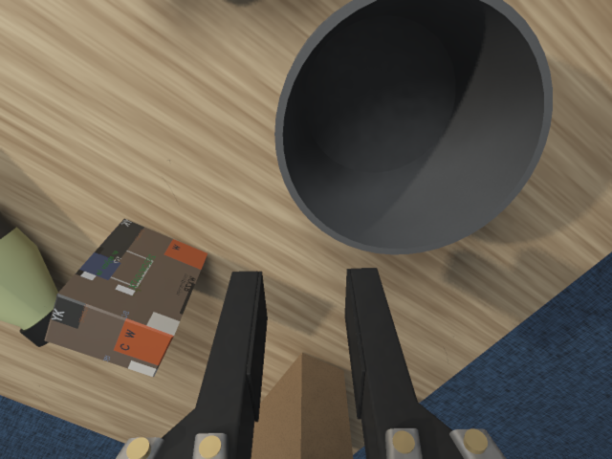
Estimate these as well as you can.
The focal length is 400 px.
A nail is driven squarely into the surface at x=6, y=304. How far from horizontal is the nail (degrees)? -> 60°
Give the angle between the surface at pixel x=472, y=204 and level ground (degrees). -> 89°
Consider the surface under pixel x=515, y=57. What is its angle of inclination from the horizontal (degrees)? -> 89°
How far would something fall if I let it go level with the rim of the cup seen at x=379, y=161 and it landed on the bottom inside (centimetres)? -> 6.8 centimeters
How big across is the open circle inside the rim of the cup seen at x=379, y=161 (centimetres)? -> 8.9 centimeters
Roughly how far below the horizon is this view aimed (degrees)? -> 62°
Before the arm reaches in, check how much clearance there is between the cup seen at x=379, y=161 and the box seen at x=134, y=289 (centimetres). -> 8.5 centimeters
